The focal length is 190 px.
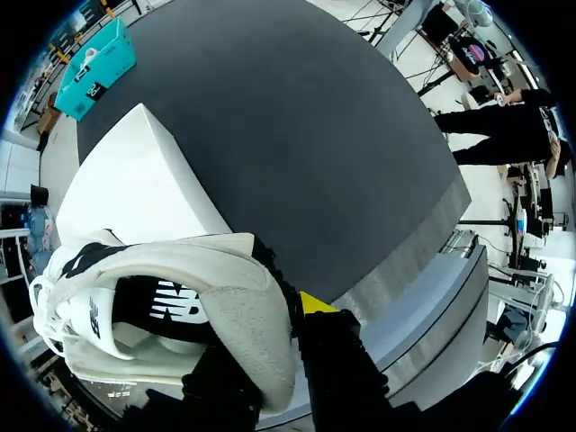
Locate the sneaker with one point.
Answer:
(226, 305)

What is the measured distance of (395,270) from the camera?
15.26 inches

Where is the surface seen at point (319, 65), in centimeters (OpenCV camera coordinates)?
(8.4, -39.9, 36.1)

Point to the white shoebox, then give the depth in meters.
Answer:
(135,193), 0.188 meters

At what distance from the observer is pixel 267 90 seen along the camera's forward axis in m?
0.35

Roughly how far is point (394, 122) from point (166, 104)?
56.4 centimetres

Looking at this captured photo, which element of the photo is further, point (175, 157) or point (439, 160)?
point (439, 160)

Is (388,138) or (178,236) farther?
(388,138)

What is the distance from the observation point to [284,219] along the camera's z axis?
1.163 feet

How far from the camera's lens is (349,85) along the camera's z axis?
0.37m

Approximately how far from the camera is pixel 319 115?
1.184 feet

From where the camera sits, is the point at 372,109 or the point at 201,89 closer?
the point at 201,89

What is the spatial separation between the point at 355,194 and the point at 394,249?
0.16 metres

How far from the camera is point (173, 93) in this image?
0.32 meters

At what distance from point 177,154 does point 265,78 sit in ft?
0.86

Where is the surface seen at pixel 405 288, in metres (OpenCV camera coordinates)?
(0.305, 0.173, 0.395)

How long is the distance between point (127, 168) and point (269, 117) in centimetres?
28.3

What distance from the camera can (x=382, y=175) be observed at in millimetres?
379

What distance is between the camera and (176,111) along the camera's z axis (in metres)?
0.32
